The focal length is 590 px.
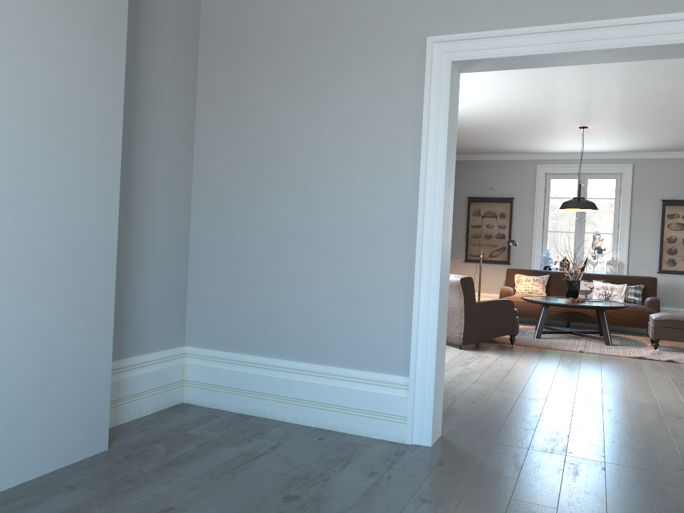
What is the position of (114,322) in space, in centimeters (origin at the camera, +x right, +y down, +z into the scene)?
(-126, 39, 327)

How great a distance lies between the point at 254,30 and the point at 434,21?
114 centimetres

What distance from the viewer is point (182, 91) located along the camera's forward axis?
3.70 meters

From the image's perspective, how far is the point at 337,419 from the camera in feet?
11.1

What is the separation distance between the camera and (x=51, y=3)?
2477mm

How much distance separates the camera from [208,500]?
7.85ft

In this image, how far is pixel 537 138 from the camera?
8553 millimetres

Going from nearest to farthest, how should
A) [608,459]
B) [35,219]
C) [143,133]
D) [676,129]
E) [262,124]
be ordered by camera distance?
[35,219]
[608,459]
[143,133]
[262,124]
[676,129]

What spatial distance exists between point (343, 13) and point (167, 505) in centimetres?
271

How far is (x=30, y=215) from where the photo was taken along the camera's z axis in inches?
96.0

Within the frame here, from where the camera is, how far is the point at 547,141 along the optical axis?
871 cm

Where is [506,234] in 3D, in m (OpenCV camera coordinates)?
(2.79, -0.31, 10.04)

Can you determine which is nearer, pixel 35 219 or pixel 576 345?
pixel 35 219

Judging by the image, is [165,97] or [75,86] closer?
[75,86]

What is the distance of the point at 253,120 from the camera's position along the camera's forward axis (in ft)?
12.0

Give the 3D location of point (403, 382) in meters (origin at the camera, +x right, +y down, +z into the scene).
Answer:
(0.34, 0.71, 3.24)

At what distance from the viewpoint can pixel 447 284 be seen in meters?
3.35

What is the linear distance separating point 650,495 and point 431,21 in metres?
2.58

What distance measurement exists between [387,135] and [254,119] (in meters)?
0.88

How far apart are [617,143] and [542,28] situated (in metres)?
6.42

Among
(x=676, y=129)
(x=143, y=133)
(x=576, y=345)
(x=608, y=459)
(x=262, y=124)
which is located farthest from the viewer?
(x=676, y=129)

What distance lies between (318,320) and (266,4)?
6.40 ft

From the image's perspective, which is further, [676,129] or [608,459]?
[676,129]
